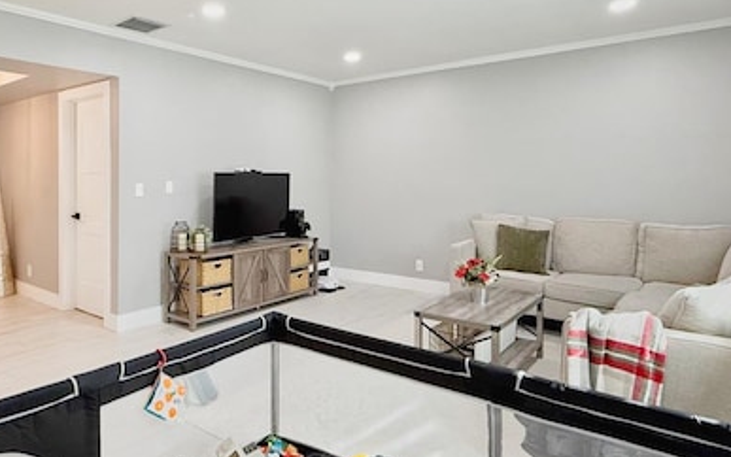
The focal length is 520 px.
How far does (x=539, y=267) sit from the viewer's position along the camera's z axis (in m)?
5.03

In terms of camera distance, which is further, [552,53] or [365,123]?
[365,123]

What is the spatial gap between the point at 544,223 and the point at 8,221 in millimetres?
5922

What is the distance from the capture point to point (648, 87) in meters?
5.05

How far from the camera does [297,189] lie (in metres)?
6.29

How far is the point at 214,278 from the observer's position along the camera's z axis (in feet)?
14.8

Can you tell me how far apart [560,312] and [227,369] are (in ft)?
12.1

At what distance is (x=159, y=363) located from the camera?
1098mm

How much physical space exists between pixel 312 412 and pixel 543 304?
7.86ft

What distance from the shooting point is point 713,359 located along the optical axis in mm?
2344

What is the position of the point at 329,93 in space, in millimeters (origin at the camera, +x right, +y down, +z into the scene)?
(-508, -1780, 6777)

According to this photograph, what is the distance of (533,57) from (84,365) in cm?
497

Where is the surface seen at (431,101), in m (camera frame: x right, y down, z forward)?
(0.70, -1.46, 6.07)

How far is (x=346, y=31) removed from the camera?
4436 mm

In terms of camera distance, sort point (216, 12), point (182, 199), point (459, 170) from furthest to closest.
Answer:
point (459, 170) > point (182, 199) > point (216, 12)

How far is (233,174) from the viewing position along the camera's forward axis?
4.98 meters

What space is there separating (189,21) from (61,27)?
1.00 meters

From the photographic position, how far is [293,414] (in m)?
2.51

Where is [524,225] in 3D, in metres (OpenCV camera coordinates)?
(1.48, -0.04, 5.38)

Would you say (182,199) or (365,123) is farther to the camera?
(365,123)

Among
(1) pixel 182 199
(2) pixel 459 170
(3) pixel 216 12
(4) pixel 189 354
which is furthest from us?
(2) pixel 459 170

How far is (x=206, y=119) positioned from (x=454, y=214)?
2.88 metres
